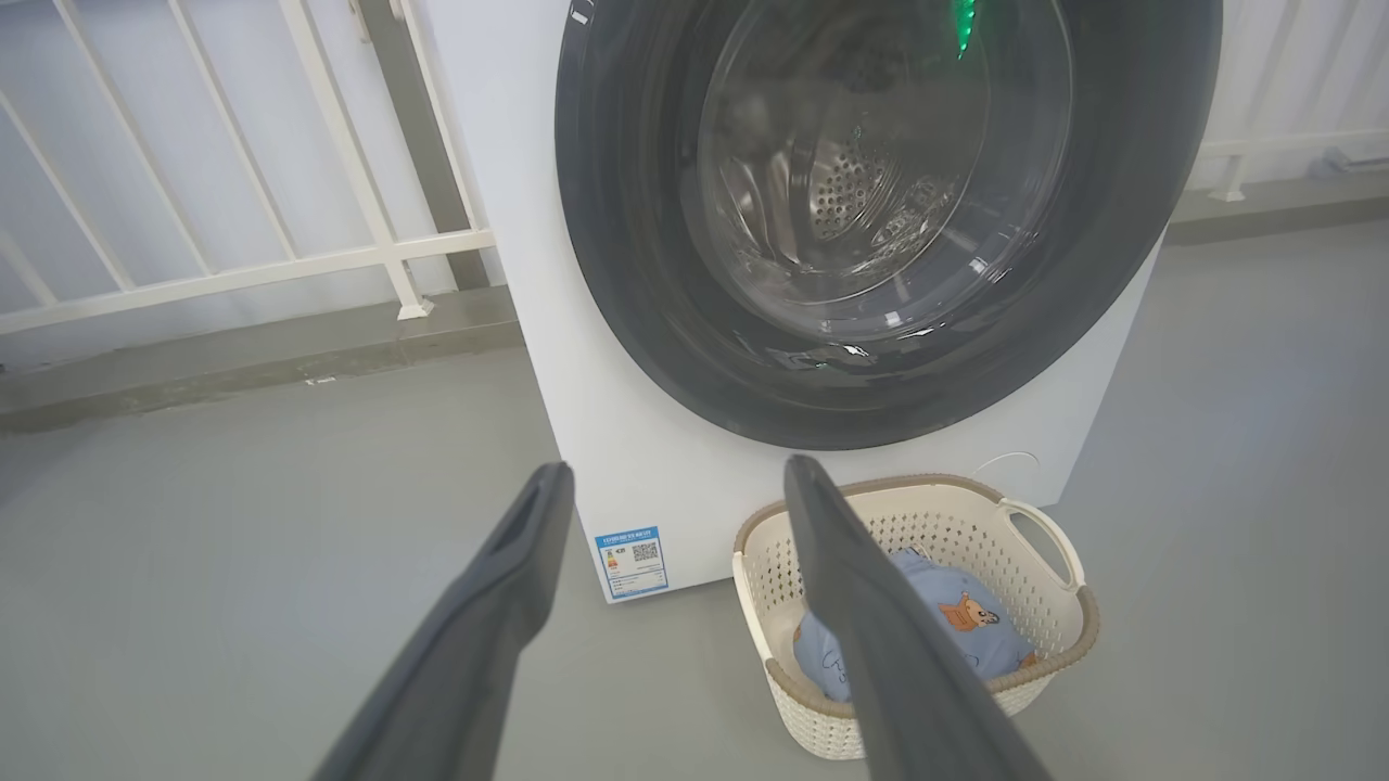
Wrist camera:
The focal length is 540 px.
distance from the blue label sticker at 629,549 to the basket at 938,511?
Answer:
Roughly 12.8 inches in a straight line.
To pick up the blue label sticker, how wide is it across?
Answer:
I'd put it at 2.4 inches.
Work out how far the basket is from the camera's viewpoint.
Answer:
22.5 inches, roughly.
